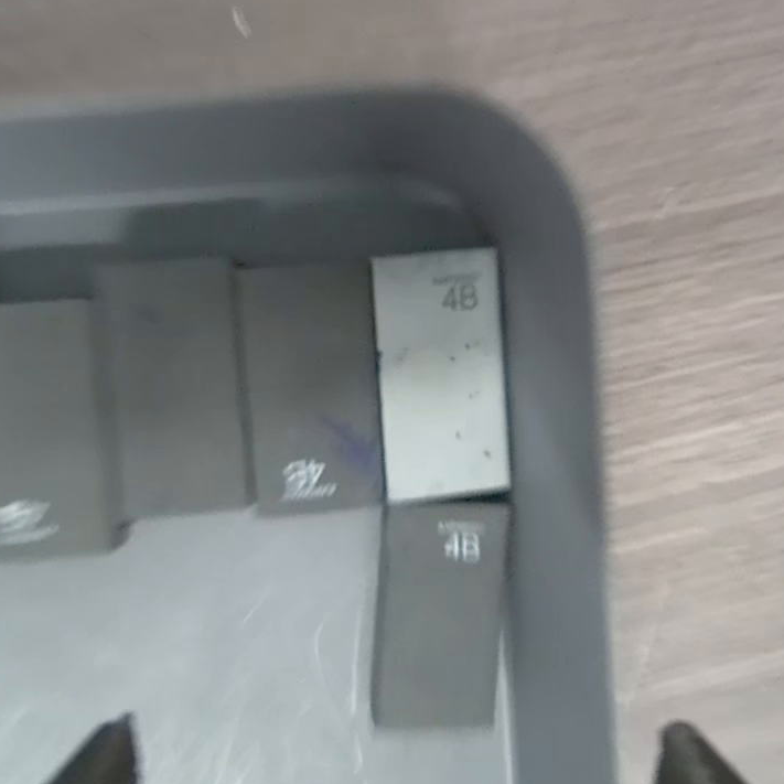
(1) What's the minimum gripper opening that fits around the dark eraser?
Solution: 27 mm.
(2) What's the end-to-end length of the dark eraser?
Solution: 47 mm.
